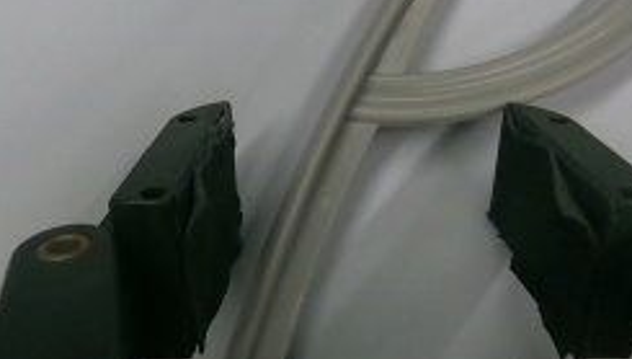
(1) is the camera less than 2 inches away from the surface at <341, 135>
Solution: No
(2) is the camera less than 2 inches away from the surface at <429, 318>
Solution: No
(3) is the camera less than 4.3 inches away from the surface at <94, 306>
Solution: Yes
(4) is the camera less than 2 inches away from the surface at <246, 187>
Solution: No
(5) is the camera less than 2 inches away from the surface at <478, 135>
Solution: No
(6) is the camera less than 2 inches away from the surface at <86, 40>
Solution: No
